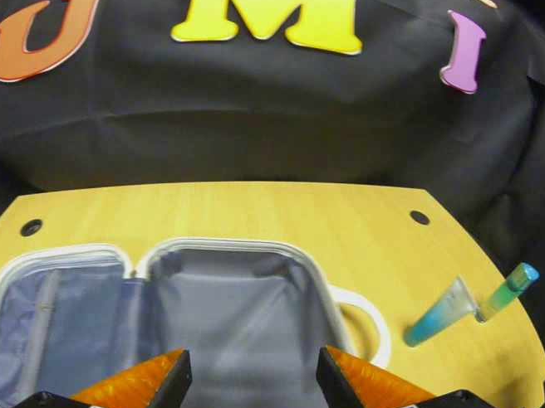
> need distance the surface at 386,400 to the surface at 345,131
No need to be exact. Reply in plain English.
Taking depth into account, the surface at 386,400 and the surface at 345,131 are 0.56 metres apart.
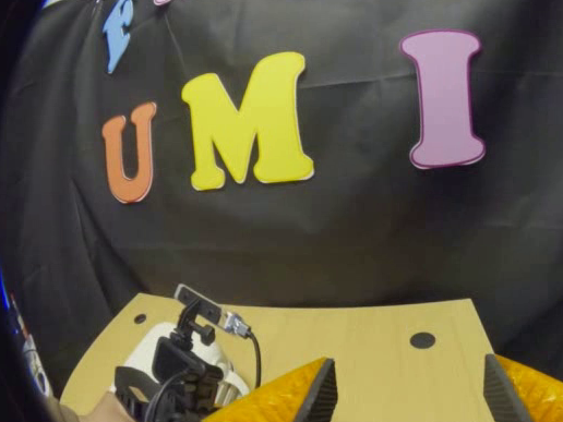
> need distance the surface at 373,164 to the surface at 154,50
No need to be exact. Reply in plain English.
Taking depth into account, the surface at 373,164 and the surface at 154,50 are 0.72 metres apart.
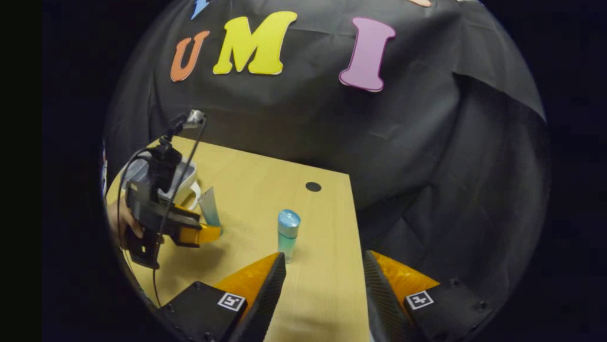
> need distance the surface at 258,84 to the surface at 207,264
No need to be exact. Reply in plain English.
Taking depth into account, the surface at 258,84 and the surface at 207,264 are 0.65 metres apart.
